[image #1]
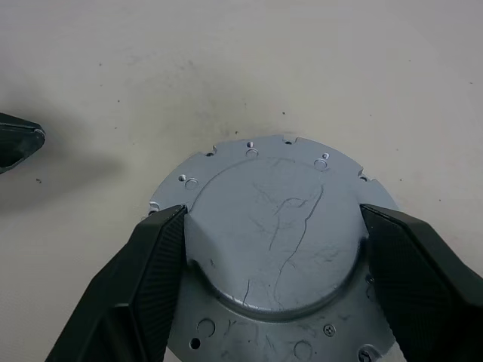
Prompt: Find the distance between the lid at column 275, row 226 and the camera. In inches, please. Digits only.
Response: 3.6

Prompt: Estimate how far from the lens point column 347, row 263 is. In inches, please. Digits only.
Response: 3.4

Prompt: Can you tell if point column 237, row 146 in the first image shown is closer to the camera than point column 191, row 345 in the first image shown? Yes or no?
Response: no

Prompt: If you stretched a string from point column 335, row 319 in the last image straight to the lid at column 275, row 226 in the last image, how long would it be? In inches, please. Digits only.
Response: 1.2

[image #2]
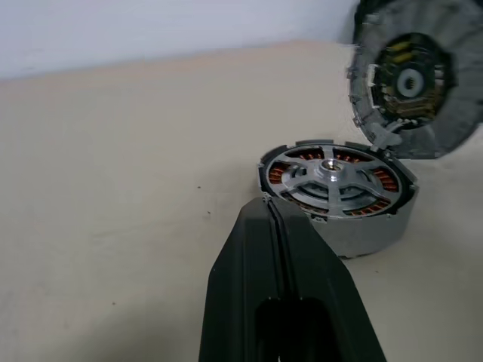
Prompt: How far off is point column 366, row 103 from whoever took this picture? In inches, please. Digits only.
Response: 7.6

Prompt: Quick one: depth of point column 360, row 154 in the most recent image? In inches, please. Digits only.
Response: 8.1

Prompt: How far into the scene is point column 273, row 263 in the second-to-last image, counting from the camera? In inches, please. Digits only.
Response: 3.4

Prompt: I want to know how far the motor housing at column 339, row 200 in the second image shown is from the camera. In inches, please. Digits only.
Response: 6.8

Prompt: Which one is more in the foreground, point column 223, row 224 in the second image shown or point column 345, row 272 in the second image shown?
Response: point column 345, row 272 in the second image shown

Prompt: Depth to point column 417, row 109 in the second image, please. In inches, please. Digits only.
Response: 6.6

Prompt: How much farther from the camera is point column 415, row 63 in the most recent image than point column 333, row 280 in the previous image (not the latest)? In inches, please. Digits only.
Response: 3.0

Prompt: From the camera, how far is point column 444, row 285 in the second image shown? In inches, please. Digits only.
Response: 5.7

